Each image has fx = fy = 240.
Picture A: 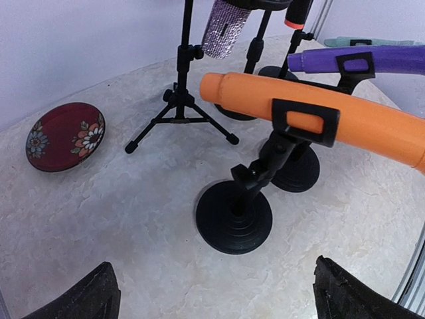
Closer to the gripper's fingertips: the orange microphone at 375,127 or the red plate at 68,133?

The orange microphone

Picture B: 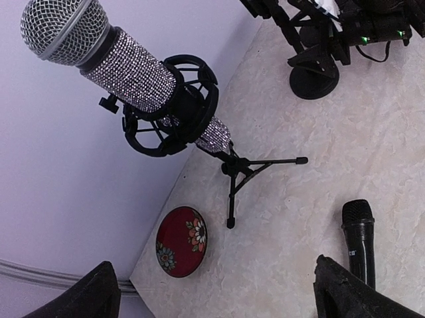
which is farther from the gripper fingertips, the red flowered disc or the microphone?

The red flowered disc

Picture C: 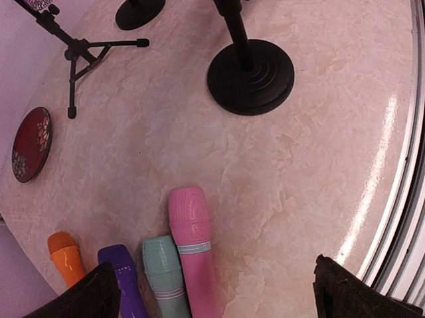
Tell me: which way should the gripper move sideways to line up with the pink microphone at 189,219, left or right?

Left

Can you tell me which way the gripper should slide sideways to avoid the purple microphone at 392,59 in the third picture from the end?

Left

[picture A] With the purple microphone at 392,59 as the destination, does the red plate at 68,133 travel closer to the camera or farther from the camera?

Closer

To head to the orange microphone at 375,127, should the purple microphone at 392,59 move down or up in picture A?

Down

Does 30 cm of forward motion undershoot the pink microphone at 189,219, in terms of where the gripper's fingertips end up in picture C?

No

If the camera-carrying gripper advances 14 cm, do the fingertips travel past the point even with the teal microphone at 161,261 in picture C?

Yes

